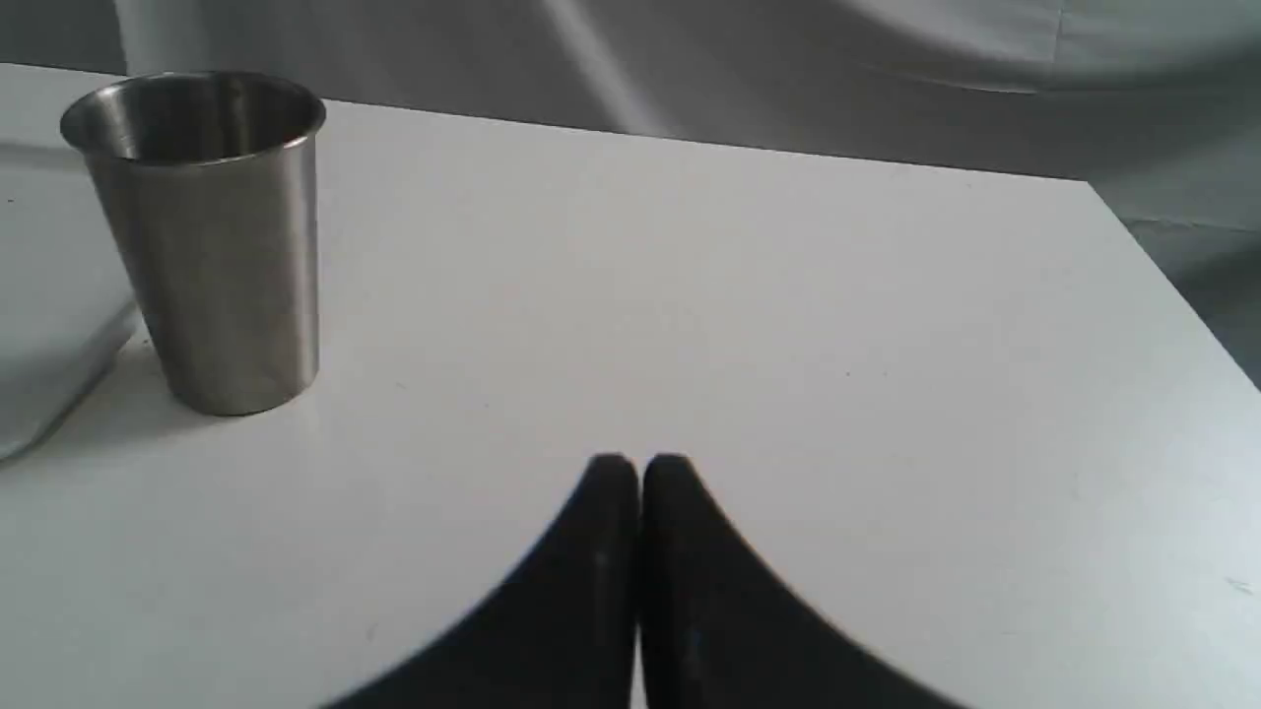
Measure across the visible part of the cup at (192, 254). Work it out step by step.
Actual span ≈ 12.6 cm
Endpoints: (192, 73), (192, 408)
Span in pixels = 408 - 73 = 335 px
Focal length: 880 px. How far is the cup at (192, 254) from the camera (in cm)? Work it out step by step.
Distance from the camera = focal length × actual span / span in pixels = 880 × 12.6 / 335 = 33.1 cm
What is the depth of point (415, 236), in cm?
46.8
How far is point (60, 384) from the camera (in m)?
0.339
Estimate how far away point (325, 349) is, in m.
0.379
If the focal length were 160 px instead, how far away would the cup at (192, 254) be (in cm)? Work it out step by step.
Distance from the camera = focal length × actual span / span in pixels = 160 × 12.6 / 335 = 6.0 cm
